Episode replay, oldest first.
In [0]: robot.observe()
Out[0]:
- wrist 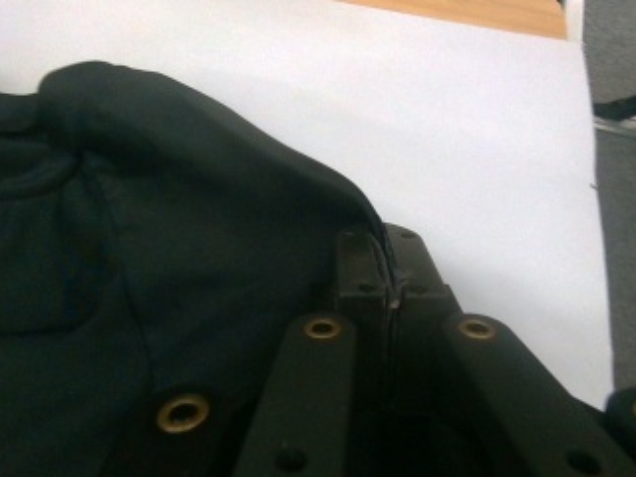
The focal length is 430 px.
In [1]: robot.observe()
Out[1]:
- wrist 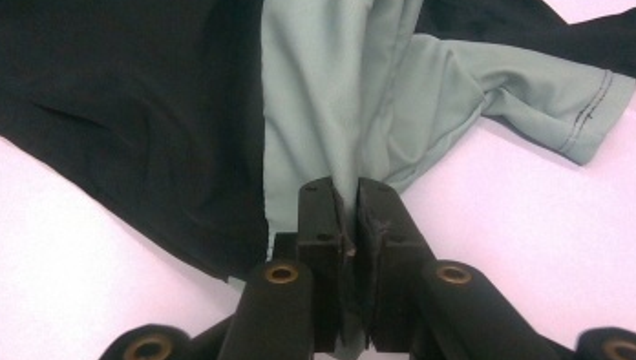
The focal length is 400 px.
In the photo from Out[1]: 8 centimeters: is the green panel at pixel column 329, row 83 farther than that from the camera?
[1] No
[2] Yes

[2]

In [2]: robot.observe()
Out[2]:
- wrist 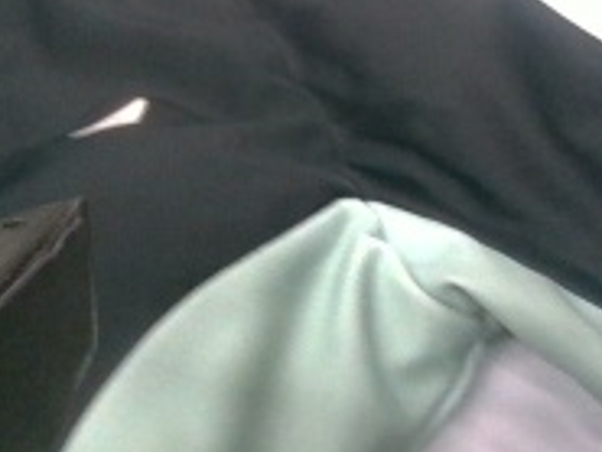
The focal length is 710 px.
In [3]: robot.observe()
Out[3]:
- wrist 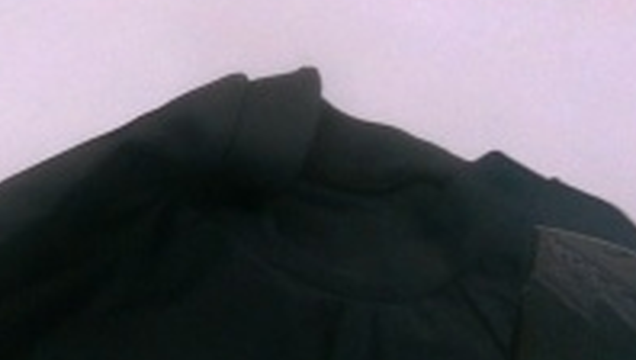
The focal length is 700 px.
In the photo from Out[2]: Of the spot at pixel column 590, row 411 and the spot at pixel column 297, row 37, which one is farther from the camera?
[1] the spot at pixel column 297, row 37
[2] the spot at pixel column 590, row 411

[1]

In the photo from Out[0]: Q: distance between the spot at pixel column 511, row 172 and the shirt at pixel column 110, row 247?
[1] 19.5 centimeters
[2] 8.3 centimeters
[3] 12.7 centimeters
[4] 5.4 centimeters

[1]

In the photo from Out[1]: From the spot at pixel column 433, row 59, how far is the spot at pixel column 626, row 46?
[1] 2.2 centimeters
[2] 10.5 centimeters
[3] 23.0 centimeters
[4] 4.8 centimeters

[2]

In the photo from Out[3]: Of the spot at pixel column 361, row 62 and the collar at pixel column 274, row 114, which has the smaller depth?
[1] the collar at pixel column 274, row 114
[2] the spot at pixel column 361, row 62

[1]

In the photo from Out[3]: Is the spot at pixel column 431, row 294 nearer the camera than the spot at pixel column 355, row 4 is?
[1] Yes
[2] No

[1]

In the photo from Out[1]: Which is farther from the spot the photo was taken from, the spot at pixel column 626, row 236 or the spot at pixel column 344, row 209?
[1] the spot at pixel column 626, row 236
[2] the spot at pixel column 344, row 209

[1]

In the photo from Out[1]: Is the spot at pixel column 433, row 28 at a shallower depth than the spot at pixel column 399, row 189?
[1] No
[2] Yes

[1]

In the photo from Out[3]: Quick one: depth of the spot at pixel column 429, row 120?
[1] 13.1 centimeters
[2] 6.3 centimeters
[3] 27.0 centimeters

[3]

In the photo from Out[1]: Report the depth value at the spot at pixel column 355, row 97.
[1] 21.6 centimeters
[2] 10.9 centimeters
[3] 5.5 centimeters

[2]

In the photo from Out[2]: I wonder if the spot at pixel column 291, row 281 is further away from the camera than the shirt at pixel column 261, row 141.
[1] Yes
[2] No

[2]

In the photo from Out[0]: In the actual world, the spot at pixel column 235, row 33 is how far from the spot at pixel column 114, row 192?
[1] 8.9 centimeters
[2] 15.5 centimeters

[2]

